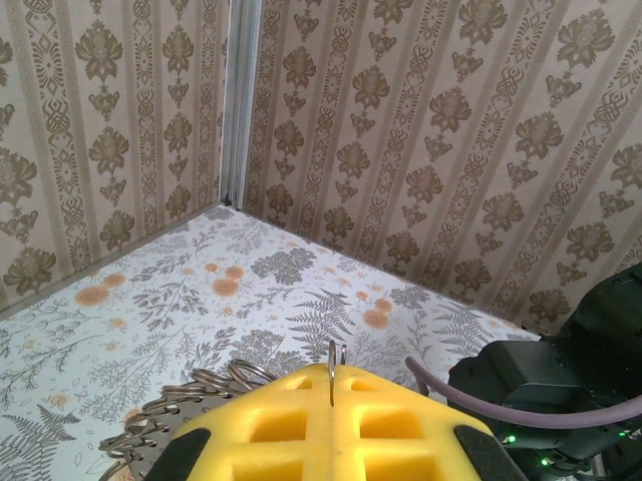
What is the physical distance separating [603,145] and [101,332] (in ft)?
2.434

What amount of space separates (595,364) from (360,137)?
544mm

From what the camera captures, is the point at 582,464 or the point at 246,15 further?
the point at 246,15

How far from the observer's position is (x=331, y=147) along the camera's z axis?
750mm

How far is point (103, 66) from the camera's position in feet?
1.686

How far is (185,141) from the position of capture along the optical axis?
2.327ft

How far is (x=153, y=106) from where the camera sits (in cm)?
61.5

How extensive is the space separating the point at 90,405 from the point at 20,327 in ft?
0.511

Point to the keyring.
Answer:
(179, 392)

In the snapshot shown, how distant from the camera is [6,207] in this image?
46.8 centimetres

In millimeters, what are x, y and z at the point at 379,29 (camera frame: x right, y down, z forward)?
(90, -344, 630)

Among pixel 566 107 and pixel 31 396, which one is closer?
pixel 31 396

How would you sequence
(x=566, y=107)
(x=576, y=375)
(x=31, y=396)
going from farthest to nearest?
(x=566, y=107) → (x=31, y=396) → (x=576, y=375)

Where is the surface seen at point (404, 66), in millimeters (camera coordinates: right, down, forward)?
(132, -286, 638)

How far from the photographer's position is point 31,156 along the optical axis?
47.3 cm

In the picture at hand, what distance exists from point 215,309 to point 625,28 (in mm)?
670

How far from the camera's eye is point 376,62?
0.653m

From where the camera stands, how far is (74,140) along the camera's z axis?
51.6 centimetres
